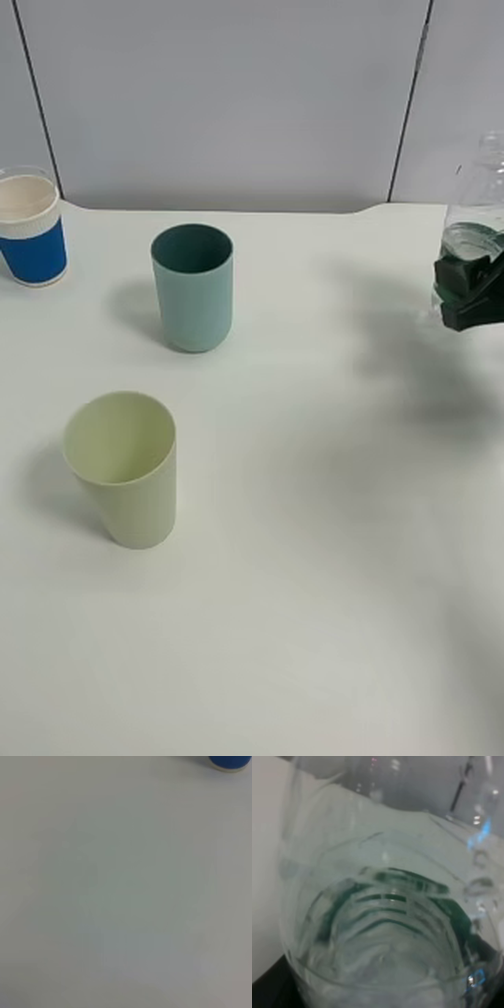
does pixel <155, 791> sit closer to the lens than pixel <167, 887> does No
which one is more distant pixel <192, 831> or pixel <132, 933> Pixel <192, 831>
Estimate, in the real 3D scene, the distance from pixel <155, 791> to pixel <132, 933>. Don't use digits. One hundred ninety-seven millimetres
is pixel <22, 823> closer than 300 millimetres to the camera No
Depth estimate for pixel <100, 862>, please. Don't use digits. Three hundred ninety millimetres
Range to pixel <62, 981>? Don't use digits. Three hundred nine millimetres
Quick check: how far is pixel <22, 823> from pixel <62, 981>? Don't use digits. Two hundred two millimetres
